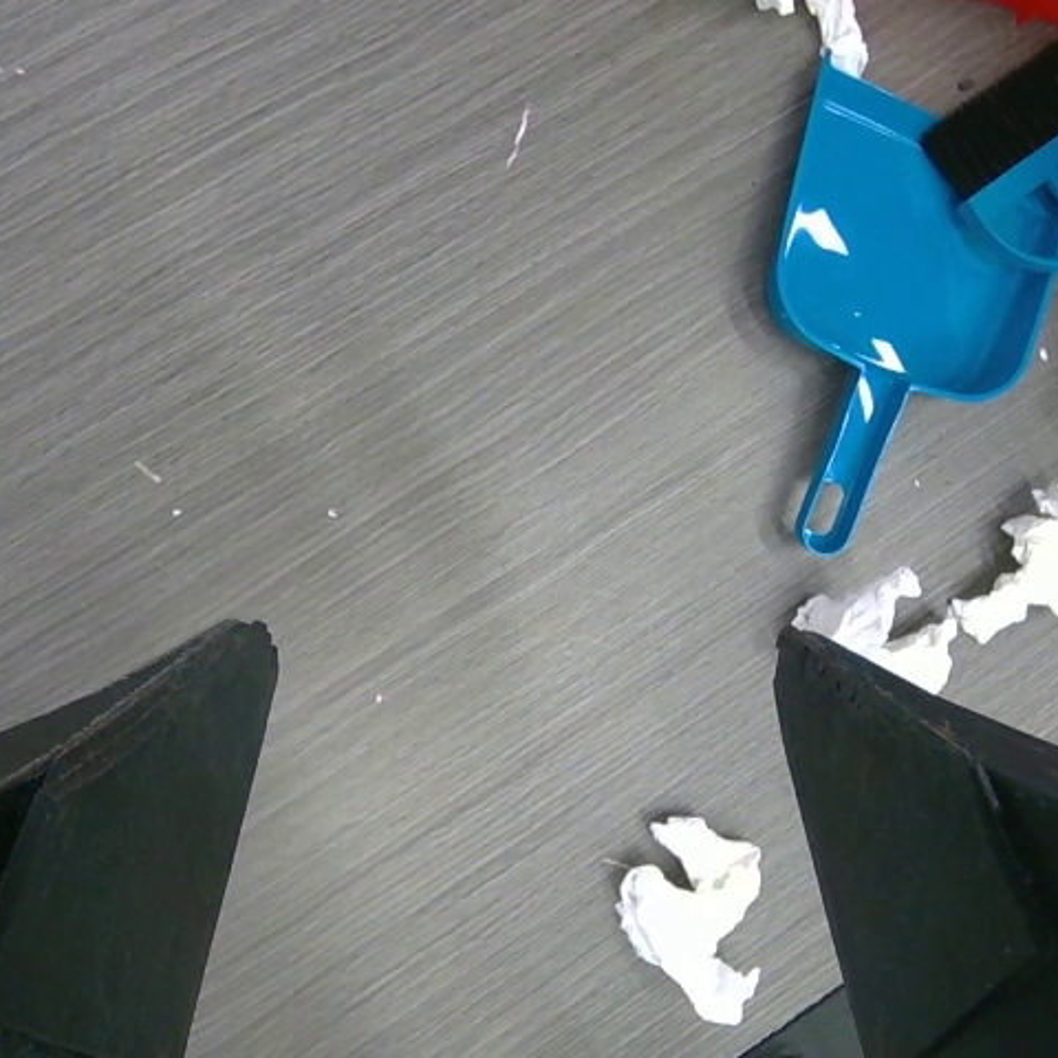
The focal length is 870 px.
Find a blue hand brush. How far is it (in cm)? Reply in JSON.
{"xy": [1028, 137], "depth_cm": 34.9}
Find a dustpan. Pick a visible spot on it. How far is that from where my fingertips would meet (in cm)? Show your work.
Where the fingertips would meet: pixel (522, 640), depth ~ 14.9 cm
Dustpan: pixel (880, 281), depth ~ 35.1 cm
Forward = object depth - fingertip depth = 35.1 - 14.9 = 20.2 cm
Right of the fingertips ~ 14.1 cm
Down from the fingertips ~ -12.1 cm
Straight-line distance = sqrt(forward**2 + right**2 + down**2) = sqrt(20.2**2 + 14.1**2 + (-12.1)**2) = 27.4 cm
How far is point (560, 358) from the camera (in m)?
0.34
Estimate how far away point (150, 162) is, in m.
0.31
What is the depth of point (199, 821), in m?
0.12
